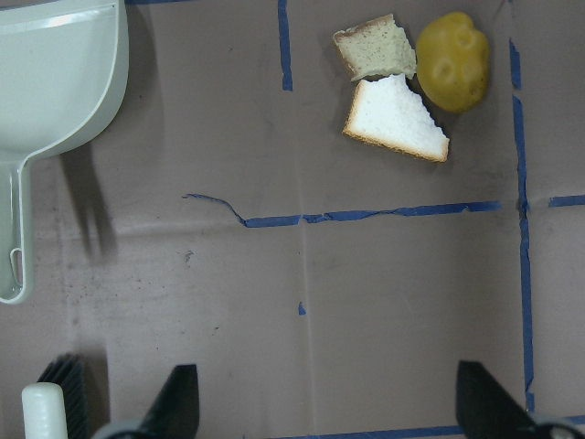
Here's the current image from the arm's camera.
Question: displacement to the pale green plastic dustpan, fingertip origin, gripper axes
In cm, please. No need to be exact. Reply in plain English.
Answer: Looks like 25cm left, 20cm up and 30cm forward.

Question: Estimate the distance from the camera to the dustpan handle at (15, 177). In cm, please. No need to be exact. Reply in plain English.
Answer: The depth is 38cm.

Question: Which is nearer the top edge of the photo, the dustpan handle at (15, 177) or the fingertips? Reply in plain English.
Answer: The dustpan handle at (15, 177) is nearer the top of the photo than the fingertips.

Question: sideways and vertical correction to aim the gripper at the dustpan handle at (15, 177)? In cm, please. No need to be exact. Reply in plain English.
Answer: Roughly 26cm left and 7cm up.

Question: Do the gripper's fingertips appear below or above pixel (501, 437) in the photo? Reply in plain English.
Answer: The gripper's fingertips appear above pixel (501, 437) in the photo.

